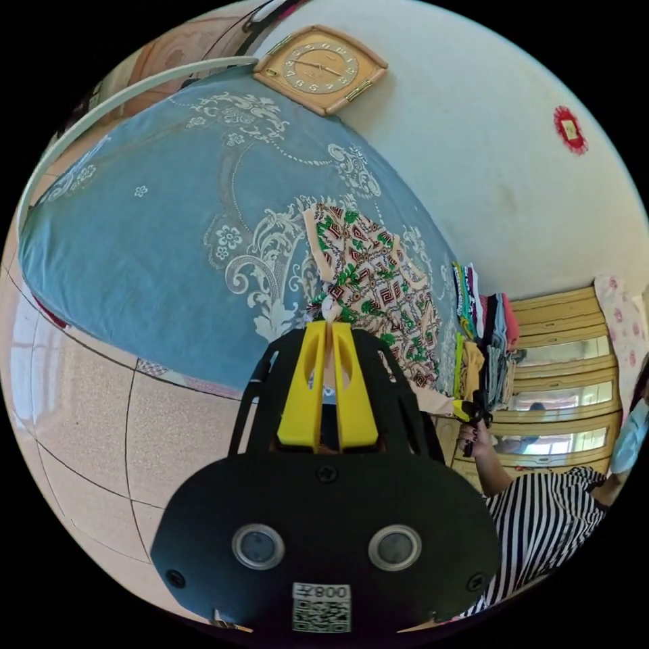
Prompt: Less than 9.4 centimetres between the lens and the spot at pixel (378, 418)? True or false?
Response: True.

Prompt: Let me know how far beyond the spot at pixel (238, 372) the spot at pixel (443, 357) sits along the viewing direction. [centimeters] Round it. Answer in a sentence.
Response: The front-to-back separation from the spot at pixel (238, 372) back to the spot at pixel (443, 357) is 46 centimetres.

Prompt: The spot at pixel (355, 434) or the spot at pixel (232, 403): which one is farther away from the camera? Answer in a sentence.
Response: Of the spot at pixel (355, 434) and the spot at pixel (232, 403), the more remote from the camera is the spot at pixel (232, 403).

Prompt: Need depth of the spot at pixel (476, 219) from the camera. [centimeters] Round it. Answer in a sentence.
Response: The spot at pixel (476, 219) has a depth from the camera of 75 centimetres.

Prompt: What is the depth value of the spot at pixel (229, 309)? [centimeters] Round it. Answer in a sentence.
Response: Along the camera's viewing axis, the spot at pixel (229, 309) is 24 centimetres out.

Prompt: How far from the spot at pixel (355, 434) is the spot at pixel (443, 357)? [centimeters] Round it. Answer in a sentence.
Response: The distance separating the spot at pixel (443, 357) and the spot at pixel (355, 434) is roughly 81 centimetres.

